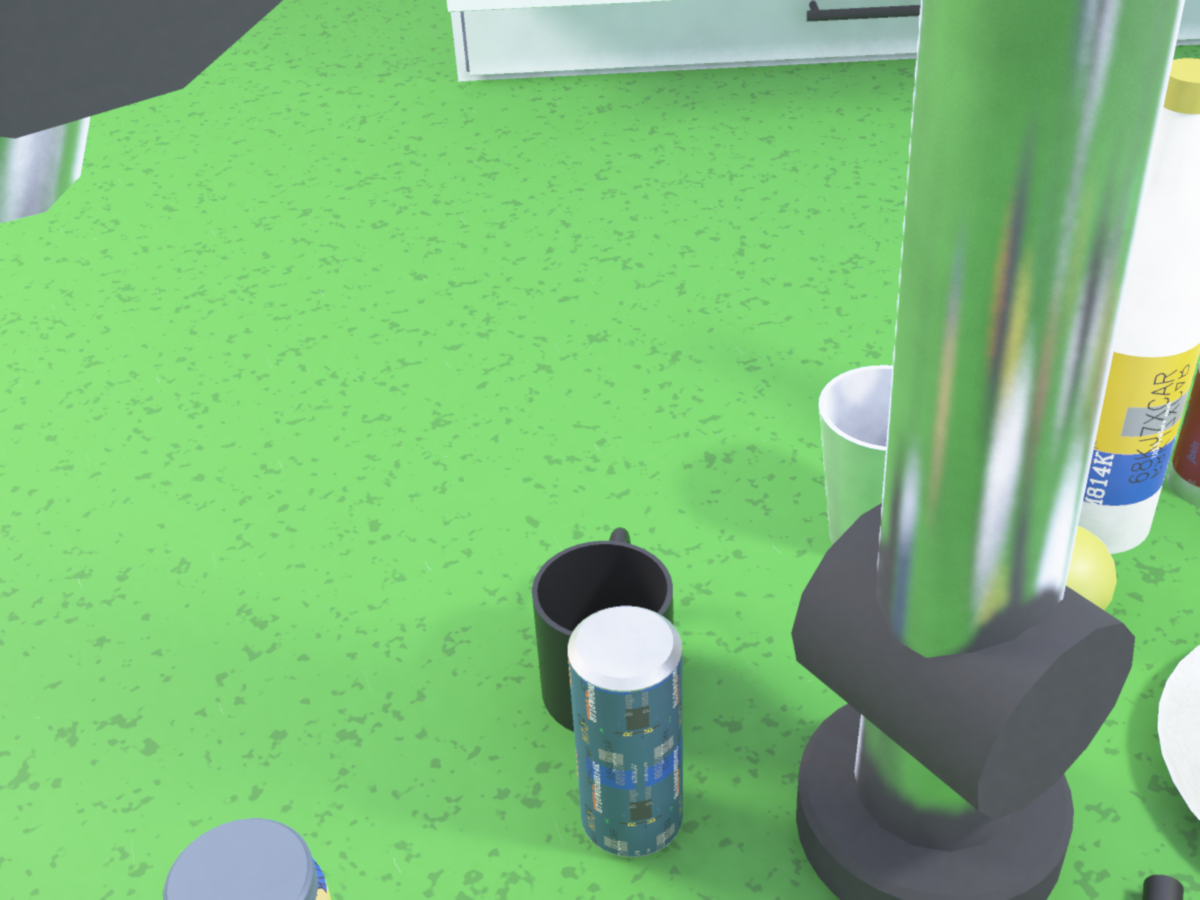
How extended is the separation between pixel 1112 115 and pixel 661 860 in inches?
17.26

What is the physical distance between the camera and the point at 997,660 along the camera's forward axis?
56.7 centimetres

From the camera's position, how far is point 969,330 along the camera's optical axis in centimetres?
47.5

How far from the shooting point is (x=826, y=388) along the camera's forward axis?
2.747 ft

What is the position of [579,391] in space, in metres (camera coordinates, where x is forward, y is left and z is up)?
(1.021, 0.015, 0.043)

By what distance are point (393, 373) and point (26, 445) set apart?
10.53 inches

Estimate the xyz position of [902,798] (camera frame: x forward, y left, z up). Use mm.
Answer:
(649, -142, -163)

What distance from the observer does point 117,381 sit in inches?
41.54

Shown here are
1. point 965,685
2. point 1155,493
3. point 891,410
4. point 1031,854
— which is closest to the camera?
point 891,410

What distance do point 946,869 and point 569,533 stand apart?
33.9 centimetres

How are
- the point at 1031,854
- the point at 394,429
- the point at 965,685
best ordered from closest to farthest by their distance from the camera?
the point at 965,685
the point at 1031,854
the point at 394,429

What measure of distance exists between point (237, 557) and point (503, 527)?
0.566 feet

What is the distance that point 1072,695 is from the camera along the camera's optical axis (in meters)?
0.589

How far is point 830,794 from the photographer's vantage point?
0.689 m

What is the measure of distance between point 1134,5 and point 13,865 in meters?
0.655

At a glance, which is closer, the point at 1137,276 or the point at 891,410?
the point at 891,410

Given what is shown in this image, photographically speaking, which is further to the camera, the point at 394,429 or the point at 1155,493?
the point at 394,429

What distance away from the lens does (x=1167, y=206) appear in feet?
2.411

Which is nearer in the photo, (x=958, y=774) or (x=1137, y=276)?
(x=958, y=774)

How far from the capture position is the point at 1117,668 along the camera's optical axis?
0.608m

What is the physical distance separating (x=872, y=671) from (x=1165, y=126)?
33.5cm

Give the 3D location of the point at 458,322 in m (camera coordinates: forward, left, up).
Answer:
(1.099, 0.112, 0.101)

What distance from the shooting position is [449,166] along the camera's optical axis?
1.310 m
